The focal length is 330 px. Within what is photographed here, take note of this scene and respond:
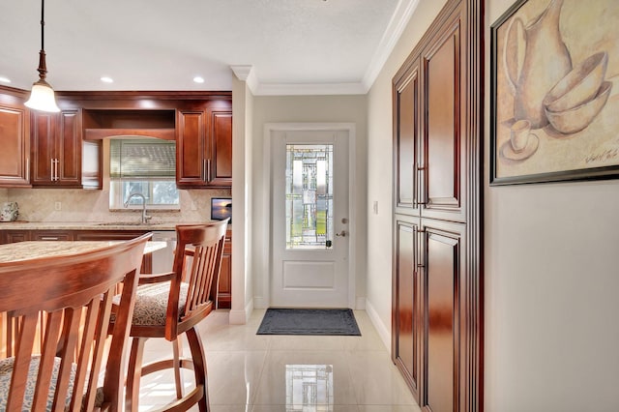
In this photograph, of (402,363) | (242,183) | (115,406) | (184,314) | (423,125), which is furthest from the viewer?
(242,183)

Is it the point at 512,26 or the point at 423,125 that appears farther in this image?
the point at 423,125

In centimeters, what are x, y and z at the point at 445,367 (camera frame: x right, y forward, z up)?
(66, 158, -78)

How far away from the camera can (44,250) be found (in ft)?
5.78

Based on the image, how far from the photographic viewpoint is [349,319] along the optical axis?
11.3ft

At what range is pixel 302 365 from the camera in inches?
96.9

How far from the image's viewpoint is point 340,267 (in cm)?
379

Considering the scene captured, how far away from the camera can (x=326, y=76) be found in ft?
11.4

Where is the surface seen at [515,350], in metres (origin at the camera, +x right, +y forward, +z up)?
(0.70, 1.10, -0.49)

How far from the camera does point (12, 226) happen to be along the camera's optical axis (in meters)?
3.55

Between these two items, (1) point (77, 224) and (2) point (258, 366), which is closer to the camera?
(2) point (258, 366)

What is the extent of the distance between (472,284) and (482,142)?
0.58m

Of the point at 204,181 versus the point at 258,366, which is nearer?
the point at 258,366

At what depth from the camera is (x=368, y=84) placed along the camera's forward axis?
11.5ft

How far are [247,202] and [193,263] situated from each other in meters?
1.90

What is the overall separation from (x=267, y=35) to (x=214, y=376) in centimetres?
262

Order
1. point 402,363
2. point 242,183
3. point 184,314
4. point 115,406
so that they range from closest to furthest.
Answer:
1. point 115,406
2. point 184,314
3. point 402,363
4. point 242,183

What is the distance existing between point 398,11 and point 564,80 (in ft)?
5.56

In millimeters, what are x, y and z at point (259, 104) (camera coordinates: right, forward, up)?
(-577, 3771, 1171)

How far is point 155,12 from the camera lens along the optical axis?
2279mm

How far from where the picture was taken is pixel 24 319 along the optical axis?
0.57 meters

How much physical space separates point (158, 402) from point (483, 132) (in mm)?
2293

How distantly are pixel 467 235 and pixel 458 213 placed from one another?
0.12 meters
